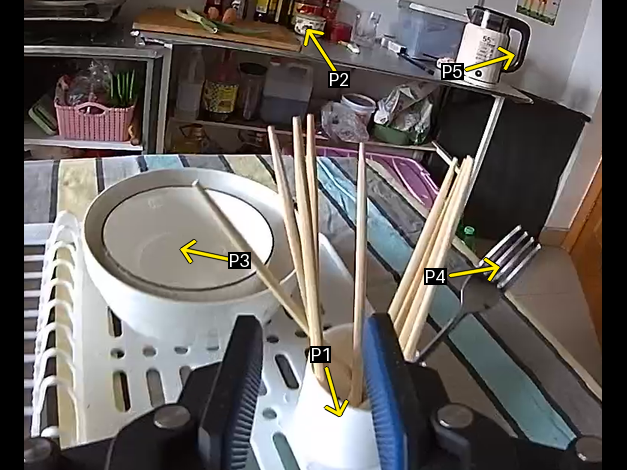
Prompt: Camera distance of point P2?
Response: Roughly 1.35 m.

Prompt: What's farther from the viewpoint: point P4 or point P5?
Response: Looks like point P5.

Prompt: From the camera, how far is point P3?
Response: I'd estimate 0.33 m.

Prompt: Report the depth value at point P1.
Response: Maybe 0.22 m.

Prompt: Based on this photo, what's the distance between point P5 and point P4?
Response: roughly 1.27 m

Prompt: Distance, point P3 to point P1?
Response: ~0.17 m

